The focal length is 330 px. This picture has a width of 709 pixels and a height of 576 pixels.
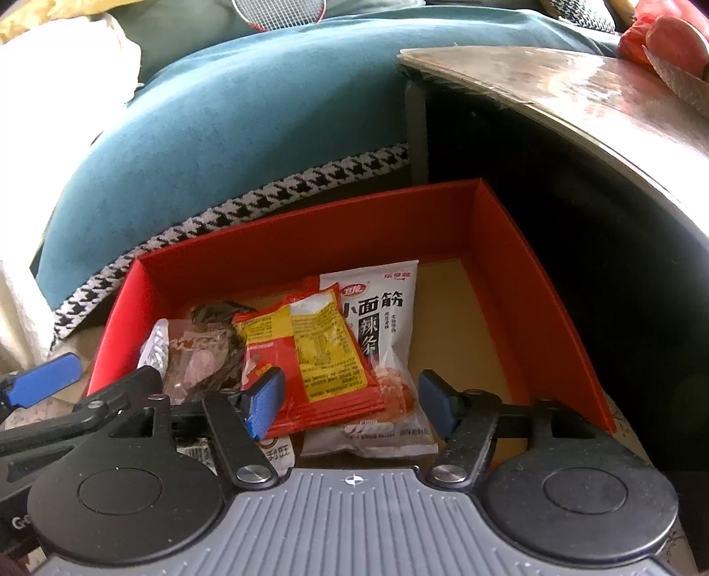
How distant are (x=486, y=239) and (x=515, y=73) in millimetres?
124

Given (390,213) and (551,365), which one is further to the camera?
(390,213)

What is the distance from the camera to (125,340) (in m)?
0.20

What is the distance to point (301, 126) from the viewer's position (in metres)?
0.23

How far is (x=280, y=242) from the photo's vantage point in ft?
0.78

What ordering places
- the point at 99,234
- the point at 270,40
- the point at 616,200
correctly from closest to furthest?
the point at 616,200, the point at 99,234, the point at 270,40

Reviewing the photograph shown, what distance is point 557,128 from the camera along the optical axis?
12.0cm

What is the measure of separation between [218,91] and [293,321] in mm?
194

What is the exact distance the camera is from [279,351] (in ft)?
0.60

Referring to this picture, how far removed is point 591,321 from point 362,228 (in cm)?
17.3

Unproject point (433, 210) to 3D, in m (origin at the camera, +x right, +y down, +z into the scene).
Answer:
(0.057, -0.065, 0.228)

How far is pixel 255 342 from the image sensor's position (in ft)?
0.61

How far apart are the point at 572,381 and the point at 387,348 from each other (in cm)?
10.1

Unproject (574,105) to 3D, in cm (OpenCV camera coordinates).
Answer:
(12.3, -10.9, 13.0)

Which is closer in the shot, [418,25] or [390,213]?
[390,213]

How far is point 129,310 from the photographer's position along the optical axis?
0.21 meters

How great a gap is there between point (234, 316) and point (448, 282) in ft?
0.53

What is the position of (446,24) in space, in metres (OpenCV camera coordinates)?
(0.105, -0.316, 0.268)

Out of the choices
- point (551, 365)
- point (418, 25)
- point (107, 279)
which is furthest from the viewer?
point (418, 25)

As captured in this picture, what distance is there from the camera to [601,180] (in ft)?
0.38

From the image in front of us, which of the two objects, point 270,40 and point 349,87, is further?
point 270,40

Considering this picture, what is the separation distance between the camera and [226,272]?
0.825 feet

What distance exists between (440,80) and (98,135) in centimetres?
37.2
